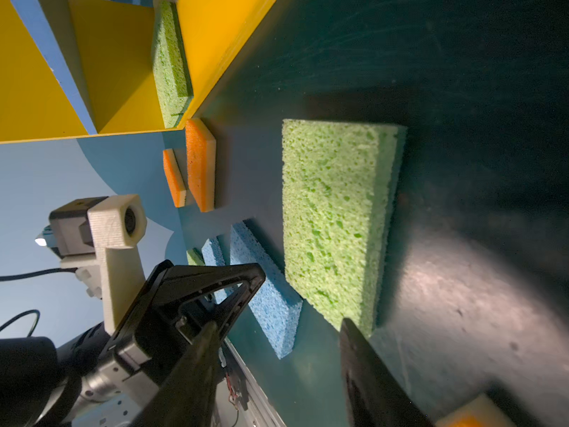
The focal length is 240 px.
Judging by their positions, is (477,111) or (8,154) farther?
(8,154)

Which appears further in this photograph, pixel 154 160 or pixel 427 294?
pixel 154 160

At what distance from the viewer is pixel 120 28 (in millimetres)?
367

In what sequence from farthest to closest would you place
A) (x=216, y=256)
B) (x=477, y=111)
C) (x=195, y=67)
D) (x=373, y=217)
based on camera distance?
(x=216, y=256)
(x=195, y=67)
(x=373, y=217)
(x=477, y=111)

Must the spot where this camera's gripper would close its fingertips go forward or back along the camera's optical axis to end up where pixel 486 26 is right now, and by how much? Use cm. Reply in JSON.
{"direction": "back", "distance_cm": 1.7}

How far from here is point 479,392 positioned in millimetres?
113

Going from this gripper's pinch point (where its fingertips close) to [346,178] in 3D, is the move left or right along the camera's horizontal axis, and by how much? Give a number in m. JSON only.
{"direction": "right", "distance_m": 0.036}

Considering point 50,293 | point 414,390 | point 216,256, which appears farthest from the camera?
point 50,293

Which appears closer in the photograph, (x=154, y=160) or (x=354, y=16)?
(x=354, y=16)

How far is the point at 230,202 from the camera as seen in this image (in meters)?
0.309

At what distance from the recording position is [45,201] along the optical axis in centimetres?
55.9

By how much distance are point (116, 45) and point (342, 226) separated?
1.535 feet

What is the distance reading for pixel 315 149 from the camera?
130 mm

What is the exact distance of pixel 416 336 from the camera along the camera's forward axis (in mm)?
132

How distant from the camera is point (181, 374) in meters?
0.069

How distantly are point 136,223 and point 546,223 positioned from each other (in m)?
0.215

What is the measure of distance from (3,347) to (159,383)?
0.101 metres

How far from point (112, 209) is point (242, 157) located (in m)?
0.134

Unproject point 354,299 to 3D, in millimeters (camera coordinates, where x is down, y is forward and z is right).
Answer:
(44, 137, 38)

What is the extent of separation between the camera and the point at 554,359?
0.090 m

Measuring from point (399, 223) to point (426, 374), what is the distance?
0.075m

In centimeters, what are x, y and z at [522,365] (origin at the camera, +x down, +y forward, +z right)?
(5.3, 9.8, 8.9)

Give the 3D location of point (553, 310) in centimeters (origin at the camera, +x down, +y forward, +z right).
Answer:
(3.0, 8.7, 9.0)

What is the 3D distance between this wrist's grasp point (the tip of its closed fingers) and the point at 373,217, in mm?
66

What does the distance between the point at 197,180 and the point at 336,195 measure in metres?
0.267

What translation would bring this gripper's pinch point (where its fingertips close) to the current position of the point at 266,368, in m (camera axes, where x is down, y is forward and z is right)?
(0.148, 0.234, -0.019)

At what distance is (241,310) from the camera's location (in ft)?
0.662
